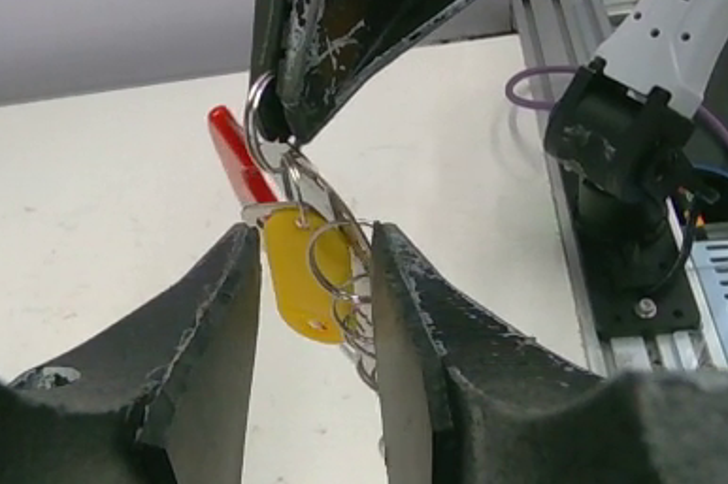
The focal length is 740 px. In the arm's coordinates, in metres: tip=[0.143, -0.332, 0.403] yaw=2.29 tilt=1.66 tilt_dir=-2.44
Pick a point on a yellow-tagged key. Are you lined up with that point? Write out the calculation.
Yellow-tagged key: at (302, 300)
Going straight down, the gripper lands: below the image
Gap right in the image ~ -0.012 m
Gap up in the image ~ 0.011 m
Image right, in the arm's axes = (cos(yaw), sin(yaw)) = (cos(2.29), sin(2.29)) = (-0.659, 0.752)
Image up, in the arm's axes = (-sin(yaw), cos(yaw)) = (-0.752, -0.659)
Move = gap right * image right + gap up * image up = -0.012 * (-0.659, 0.752) + 0.011 * (-0.752, -0.659) = (0.000, -0.016) m
Target = tip + move = (0.143, -0.332) + (0.000, -0.016) = (0.143, -0.348) m
Distance to move = sqrt(0.000**2 + (-0.016)**2) = 0.016 m
Lined up (within 0.02 m)? 0.016 < 0.02, so yes
